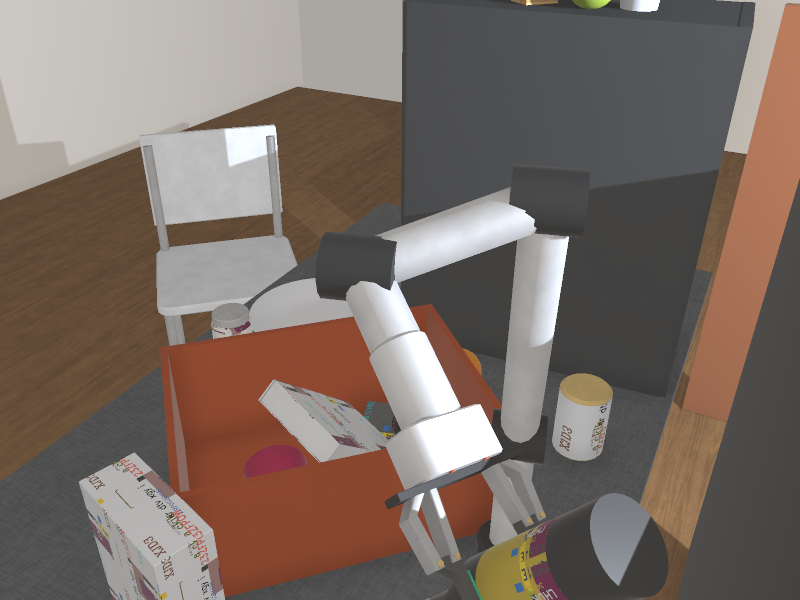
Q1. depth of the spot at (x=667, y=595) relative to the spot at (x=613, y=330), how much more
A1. Close to 26.3 inches.

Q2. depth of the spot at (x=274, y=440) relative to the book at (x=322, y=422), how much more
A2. Close to 8.1 inches.

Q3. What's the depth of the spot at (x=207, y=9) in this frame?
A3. The depth is 195.8 inches.

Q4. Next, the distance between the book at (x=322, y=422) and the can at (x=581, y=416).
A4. I get 14.7 inches.

